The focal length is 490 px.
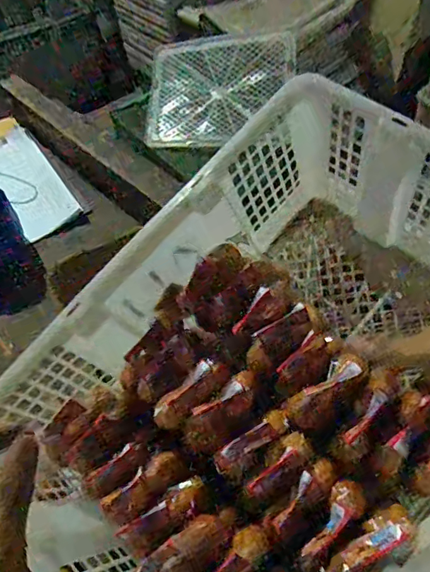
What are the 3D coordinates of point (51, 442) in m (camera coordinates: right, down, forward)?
(-0.150, 0.144, 0.449)

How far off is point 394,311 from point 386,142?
0.18 m

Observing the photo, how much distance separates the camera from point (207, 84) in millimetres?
1636

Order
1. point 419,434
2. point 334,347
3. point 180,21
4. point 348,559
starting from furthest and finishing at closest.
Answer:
point 180,21 → point 334,347 → point 419,434 → point 348,559

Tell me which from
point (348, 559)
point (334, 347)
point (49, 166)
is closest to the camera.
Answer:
point (348, 559)

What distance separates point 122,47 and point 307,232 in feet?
5.44

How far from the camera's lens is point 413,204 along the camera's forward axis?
1.589ft

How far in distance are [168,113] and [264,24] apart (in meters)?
0.43

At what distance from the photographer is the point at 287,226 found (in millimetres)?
589

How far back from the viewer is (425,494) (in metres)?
0.38

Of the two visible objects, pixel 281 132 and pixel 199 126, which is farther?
pixel 199 126

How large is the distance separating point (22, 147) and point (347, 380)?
3.178 feet

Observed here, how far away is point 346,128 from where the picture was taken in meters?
0.48

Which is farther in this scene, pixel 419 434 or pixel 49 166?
pixel 49 166

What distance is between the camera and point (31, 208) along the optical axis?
1002mm

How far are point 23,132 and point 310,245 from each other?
83.2 cm

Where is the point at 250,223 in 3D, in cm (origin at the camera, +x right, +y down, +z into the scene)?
(3.9, -6.9, 54.4)

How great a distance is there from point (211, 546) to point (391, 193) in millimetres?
373

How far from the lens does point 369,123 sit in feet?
1.48

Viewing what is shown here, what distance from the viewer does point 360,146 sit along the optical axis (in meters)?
0.48

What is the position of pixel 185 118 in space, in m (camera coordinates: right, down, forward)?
(-0.092, -0.538, 1.623)

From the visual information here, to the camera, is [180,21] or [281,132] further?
[180,21]

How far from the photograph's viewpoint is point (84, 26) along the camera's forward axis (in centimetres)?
185.9
